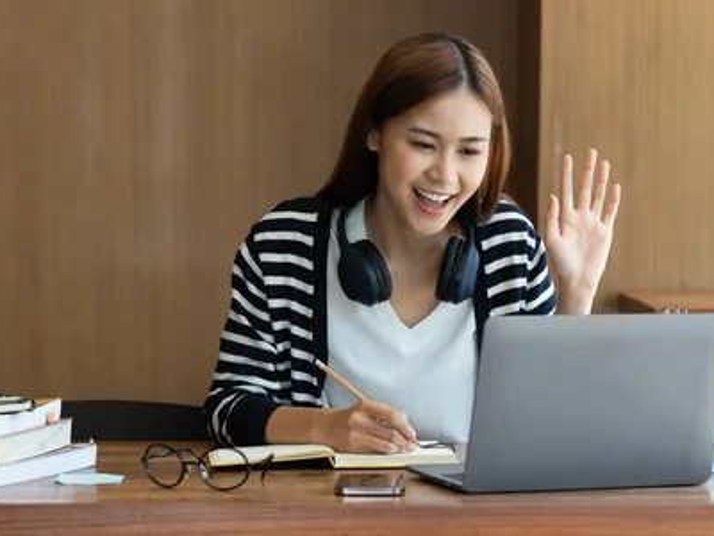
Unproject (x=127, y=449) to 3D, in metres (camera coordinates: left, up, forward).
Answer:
(0.33, -0.26, 2.29)

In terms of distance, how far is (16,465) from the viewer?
201cm

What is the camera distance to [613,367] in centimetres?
193

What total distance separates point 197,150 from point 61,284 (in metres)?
0.52

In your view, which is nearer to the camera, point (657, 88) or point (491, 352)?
point (491, 352)

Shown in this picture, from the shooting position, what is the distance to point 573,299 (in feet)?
8.38

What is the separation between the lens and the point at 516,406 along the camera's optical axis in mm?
1914

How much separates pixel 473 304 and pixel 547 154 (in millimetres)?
1270

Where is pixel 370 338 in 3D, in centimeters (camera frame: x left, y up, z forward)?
(-2, -11, 255)

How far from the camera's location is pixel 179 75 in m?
4.26

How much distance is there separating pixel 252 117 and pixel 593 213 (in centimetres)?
185

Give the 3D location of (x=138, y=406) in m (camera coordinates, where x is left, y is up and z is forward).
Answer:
(0.38, -0.24, 2.74)

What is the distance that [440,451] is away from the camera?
219cm

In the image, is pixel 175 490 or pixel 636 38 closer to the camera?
pixel 175 490

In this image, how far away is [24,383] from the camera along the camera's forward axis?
432 centimetres

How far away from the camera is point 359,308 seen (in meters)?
2.56

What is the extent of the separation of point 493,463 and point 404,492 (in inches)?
4.5

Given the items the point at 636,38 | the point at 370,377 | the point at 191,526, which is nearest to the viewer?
the point at 191,526

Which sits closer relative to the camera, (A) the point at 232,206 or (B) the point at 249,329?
(B) the point at 249,329

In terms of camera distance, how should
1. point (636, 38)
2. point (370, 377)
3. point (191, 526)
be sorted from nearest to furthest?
1. point (191, 526)
2. point (370, 377)
3. point (636, 38)

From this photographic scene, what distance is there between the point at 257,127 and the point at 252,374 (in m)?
1.83

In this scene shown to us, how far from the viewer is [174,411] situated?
272 centimetres

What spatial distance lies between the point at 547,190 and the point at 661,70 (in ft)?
1.26
